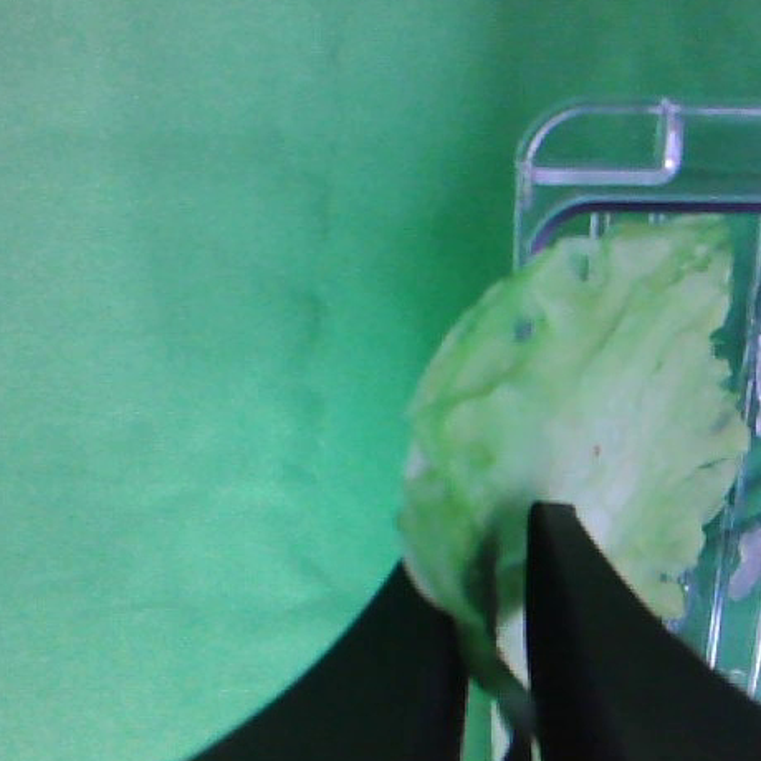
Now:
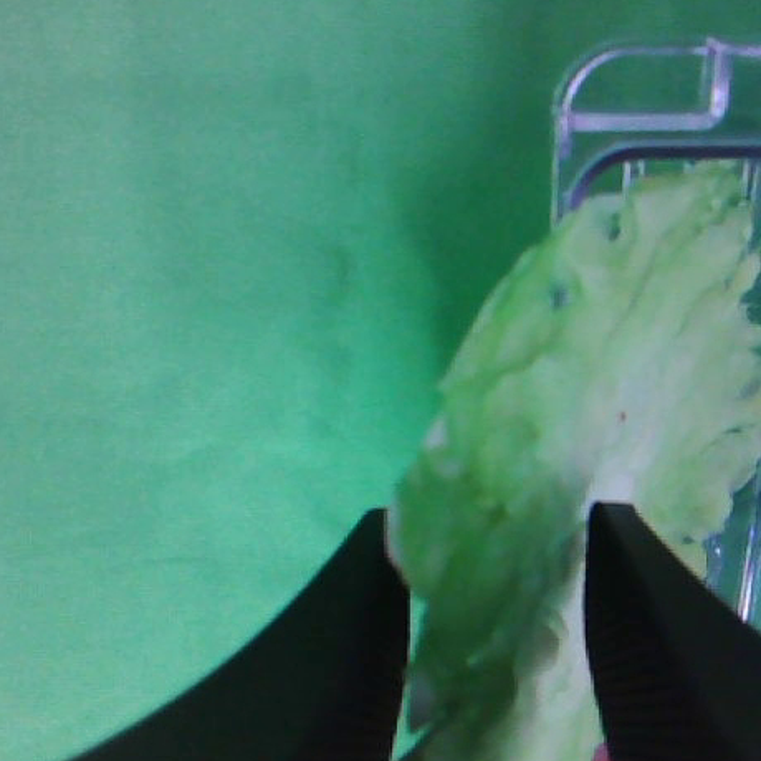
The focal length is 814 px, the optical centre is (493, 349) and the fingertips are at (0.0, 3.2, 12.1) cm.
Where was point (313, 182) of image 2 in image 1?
[285, 232]
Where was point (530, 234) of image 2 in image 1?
[497, 280]
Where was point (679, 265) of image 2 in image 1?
[657, 307]
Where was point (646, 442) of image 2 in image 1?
[623, 478]
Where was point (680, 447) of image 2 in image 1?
[657, 483]
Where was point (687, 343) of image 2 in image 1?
[662, 380]
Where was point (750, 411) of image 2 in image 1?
[721, 445]
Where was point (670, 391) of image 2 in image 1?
[647, 427]
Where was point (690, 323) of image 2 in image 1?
[666, 361]
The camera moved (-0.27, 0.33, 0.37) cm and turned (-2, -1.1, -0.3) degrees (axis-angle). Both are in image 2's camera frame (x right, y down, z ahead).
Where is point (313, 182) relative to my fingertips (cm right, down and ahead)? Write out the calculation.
Match in image 1: (285, 232)
Lens distortion: small
Corrected for the turn = (285, 232) rotated by (2, 1.1, 0.3) degrees = (301, 202)
Disparity in y = 202 − 182 = 20 px
Pixels from centre = 202 − 349 = -147 px
Depth = (focal length × move down − pixels from centre × move ahead) ÷ disparity = (814 × 0.33 − (-147) × 0.37) ÷ 20 = (268.62 − (-54.39)) ÷ 20 = 323.01 ÷ 20 = 16.2 cm
Right of the camera = (x − centre x) × depth ÷ focal length = (313 − 493) × 16.2 ÷ 814 = -3.6 cm
Down from the camera = (y − centre y) × depth ÷ focal length = (182 − 349) × 16.2 ÷ 814 = -3.3 cm
Offset = (right, down, depth) − fingertips = (-3.6, -3.3, 16.2) − (0.0, 3.2, 12.1) = (-3.6, -6.5, 4.1) cm
Between the fingers? no
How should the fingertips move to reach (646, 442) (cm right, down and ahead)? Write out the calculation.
Match in image 1: (623, 478)
Lens distortion: small
Corrected for the turn = (623, 478) rotated by (2, 1.1, 0.3) degrees = (638, 450)
Disparity in x = 638 − 646 = -8 px, too small to triangulate
Depth ≈ 13.6 cm
Right of the camera = (x − centre x) × depth ÷ focal length = (646 − 493) × 13.6 ÷ 814 = 2.6 cm
Down from the camera = (y − centre y) × depth ÷ focal length = (442 − 349) × 13.6 ÷ 814 = 1.6 cm
Offset = (right, down, depth) − fingertips = (2.6, 1.6, 13.6) − (0.0, 3.2, 12.1) = (2.6, -1.6, 1.5) cm
Between the fingers? no
